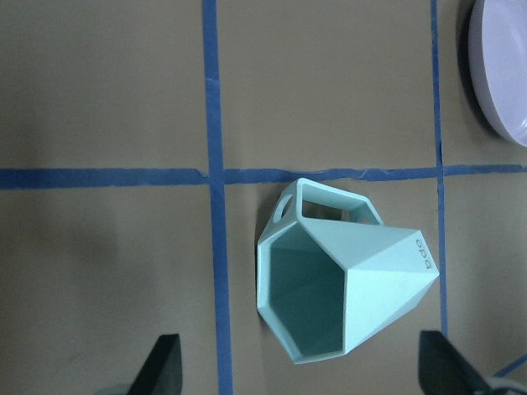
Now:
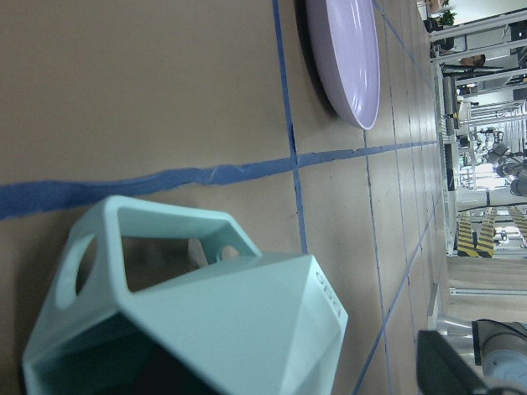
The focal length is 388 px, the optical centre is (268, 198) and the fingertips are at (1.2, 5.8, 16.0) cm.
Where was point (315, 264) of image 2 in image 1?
[418, 235]
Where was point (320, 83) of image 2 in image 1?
[480, 107]
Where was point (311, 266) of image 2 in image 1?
[414, 234]
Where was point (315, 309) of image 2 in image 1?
[406, 252]
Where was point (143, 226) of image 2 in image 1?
[314, 195]
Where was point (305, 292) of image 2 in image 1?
[401, 242]
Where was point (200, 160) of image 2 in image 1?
[355, 164]
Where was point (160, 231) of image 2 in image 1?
[324, 201]
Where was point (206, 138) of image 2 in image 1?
[361, 151]
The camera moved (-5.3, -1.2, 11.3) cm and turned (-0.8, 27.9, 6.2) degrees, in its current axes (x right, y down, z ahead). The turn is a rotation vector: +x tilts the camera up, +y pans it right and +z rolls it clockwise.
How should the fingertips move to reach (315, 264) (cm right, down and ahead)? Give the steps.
Match in image 1: (418, 235)
Lens distortion: small
Without the rotation = (418, 235) rotated by (0.8, -27.9, -6.2) degrees = (225, 222)
Shift in x = 225 - 315 = -90 px
Pixels from centre = 225 - 268 = -43 px
Depth = (focal length · move right - pixels from centre · move ahead) / shift = (388 · (-5.3) - (-43) · 11.3) / (-90) = (-2056.4 - (-485.9)) / (-90) = -1570.5 / (-90) = 17.4 cm
Right of the camera = (x - centre x) · depth / focal length = (315 - 268) · 17.4 / 388 = 2.1 cm
Down from the camera = (y - centre y) · depth / focal length = (264 - 198) · 17.4 / 388 = 3.0 cm
Offset = (right, down, depth) - fingertips = (2.1, 3.0, 17.4) - (1.2, 5.8, 16.0) = (0.9, -2.8, 1.4) cm
Would closing now pinch that exact spot? no
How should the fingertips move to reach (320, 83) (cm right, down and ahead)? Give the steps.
Match in image 1: (480, 107)
Lens distortion: small
Without the rotation = (480, 107) rotated by (0.8, -27.9, -6.2) degrees = (264, 102)
Shift in x = 264 - 320 = -56 px
Pixels from centre = 264 - 268 = -4 px
Depth = (focal length · move right - pixels from centre · move ahead) / shift = (388 · (-5.3) - (-4) · 11.3) / (-56) = (-2056.4 - (-45.2)) / (-56) = -2011.2 / (-56) = 35.9 cm
Right of the camera = (x - centre x) · depth / focal length = (320 - 268) · 35.9 / 388 = 4.8 cm
Down from the camera = (y - centre y) · depth / focal length = (83 - 198) · 35.9 / 388 = -10.6 cm
Offset = (right, down, depth) - fingertips = (4.8, -10.6, 35.9) - (1.2, 5.8, 16.0) = (3.6, -16.4, 19.9) cm
Would closing now pinch that exact spot? no
